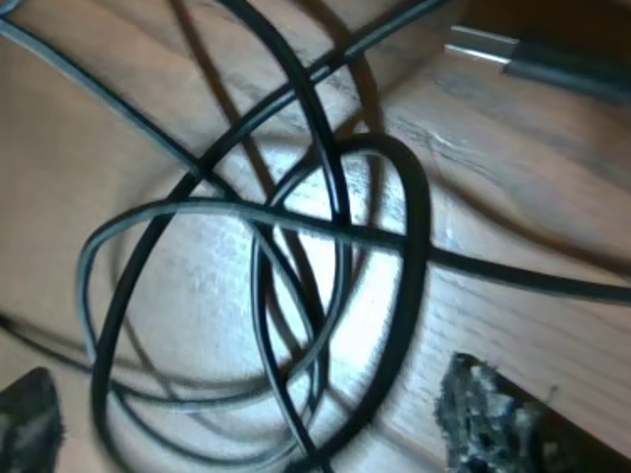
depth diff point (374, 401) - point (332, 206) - 0.03 m
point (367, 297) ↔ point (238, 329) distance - 0.05 m
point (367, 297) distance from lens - 0.17 m
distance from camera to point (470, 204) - 0.15 m
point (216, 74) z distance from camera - 0.15 m
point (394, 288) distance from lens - 0.17 m
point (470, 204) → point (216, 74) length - 0.08 m
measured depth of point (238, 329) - 0.19 m
